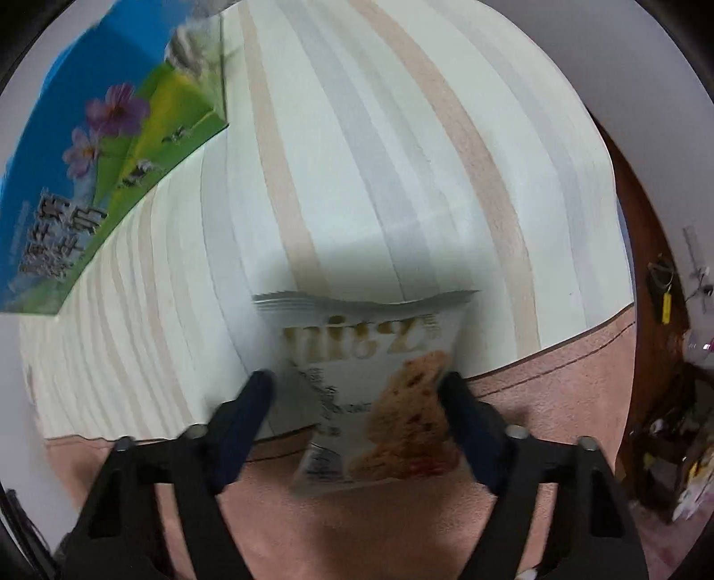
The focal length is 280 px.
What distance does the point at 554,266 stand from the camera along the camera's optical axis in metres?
0.09

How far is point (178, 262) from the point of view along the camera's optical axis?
120mm

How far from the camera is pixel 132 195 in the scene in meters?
0.13

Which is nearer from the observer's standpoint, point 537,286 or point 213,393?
point 537,286

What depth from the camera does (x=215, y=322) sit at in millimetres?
114

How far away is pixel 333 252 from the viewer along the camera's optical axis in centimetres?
10.1

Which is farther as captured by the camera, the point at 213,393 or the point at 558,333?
the point at 213,393

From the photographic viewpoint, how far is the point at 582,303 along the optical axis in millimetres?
84

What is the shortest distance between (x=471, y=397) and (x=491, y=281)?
0.04 m

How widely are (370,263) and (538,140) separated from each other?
0.09 m

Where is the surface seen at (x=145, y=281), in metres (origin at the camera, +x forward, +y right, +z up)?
(0.128, -0.123, 0.012)

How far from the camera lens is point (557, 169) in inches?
3.17

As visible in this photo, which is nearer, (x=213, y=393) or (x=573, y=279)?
(x=573, y=279)

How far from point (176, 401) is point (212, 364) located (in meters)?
0.04

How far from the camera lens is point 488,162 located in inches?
3.42

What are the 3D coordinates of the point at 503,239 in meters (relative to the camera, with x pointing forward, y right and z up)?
(0.088, 0.054, 0.023)

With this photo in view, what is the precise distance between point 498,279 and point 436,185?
1.60 inches

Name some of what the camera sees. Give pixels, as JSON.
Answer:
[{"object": "white cookie packet", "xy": [379, 384]}]
